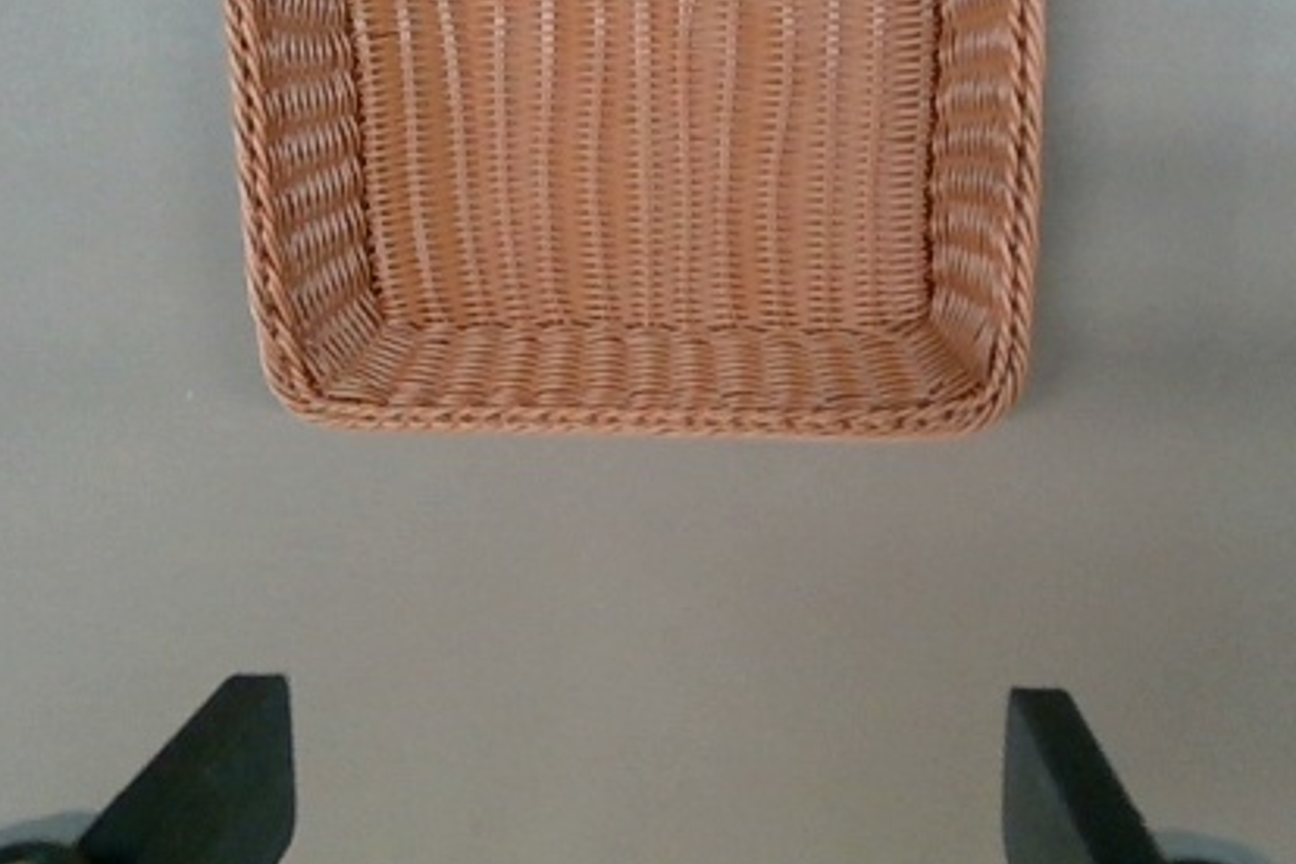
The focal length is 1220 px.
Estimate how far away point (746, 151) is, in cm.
57.8
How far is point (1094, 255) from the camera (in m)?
0.586
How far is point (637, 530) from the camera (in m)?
0.623
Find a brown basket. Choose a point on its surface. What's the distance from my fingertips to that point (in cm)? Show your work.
Where the fingertips would meet: at (650, 753), depth ≈ 16.4 cm
Brown basket: at (624, 148), depth ≈ 58.0 cm
Ahead = object depth - fingertip depth = 58.0 - 16.4 = 41.6 cm
Right of the fingertips ≈ -3.9 cm
Down from the fingertips ≈ -13.2 cm
Straight-line distance = √(ahead² + right² + down²) = √(41.6² + (-3.9)² + (-13.2)²) = 43.8 cm
